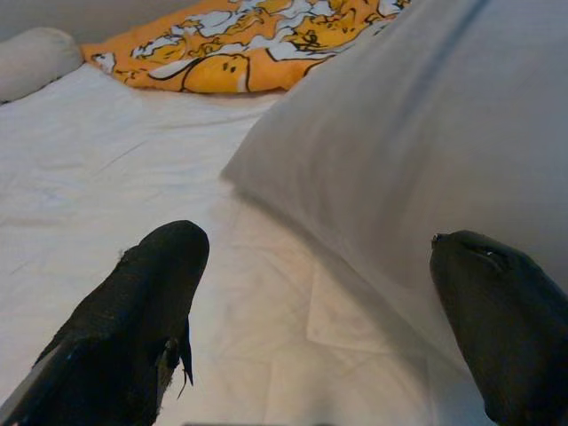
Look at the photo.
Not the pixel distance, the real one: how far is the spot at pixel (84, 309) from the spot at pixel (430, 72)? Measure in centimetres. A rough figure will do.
17 centimetres

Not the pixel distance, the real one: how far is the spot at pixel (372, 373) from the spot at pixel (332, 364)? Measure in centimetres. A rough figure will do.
3 centimetres

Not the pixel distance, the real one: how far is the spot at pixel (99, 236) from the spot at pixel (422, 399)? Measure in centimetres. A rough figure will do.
40 centimetres

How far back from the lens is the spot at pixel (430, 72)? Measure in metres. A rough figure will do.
0.17 metres

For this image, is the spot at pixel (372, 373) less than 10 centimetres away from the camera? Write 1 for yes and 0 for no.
0

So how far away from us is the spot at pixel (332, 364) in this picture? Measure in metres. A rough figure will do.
0.28 metres

